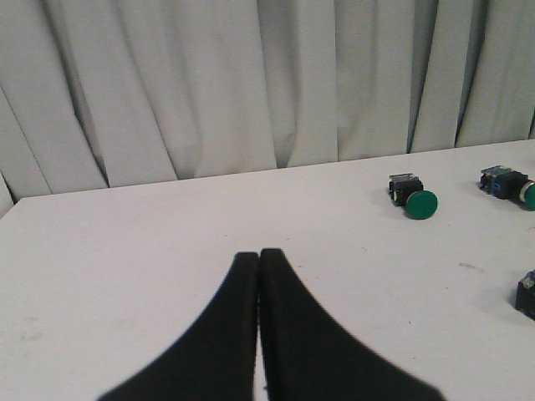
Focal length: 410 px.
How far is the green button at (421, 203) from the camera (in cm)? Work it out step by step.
Actual span ≈ 3.6 cm
Opposite edges: (421, 190), (421, 219)
Apparent span = 219 − 190 = 29 px
Depth = focal length × actual span / apparent span = 410 × 3.6 / 29 = 50.9 cm
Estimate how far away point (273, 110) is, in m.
0.640
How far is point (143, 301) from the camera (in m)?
0.422
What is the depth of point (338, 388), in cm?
6.1
